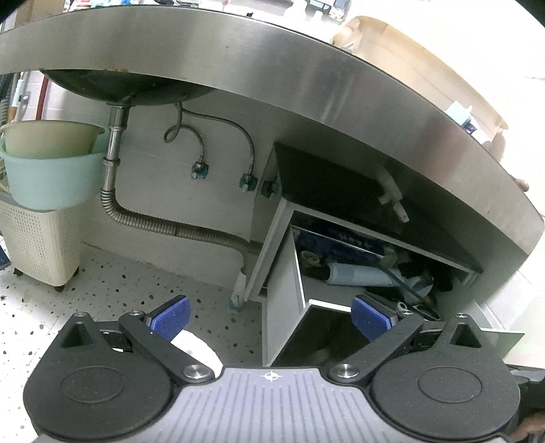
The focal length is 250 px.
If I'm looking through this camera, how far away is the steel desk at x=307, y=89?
Approximately 19.4 centimetres.

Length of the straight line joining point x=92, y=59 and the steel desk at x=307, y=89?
I get 22.4 centimetres.

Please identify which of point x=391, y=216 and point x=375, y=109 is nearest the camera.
Point x=375, y=109 is closer to the camera.

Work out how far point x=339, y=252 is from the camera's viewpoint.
Its depth is about 37.0 centimetres.

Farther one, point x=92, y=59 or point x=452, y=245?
The farther one is point x=452, y=245.

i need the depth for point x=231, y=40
Around 16.8 centimetres.

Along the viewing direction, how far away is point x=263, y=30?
Roughly 16.2 centimetres from the viewpoint.

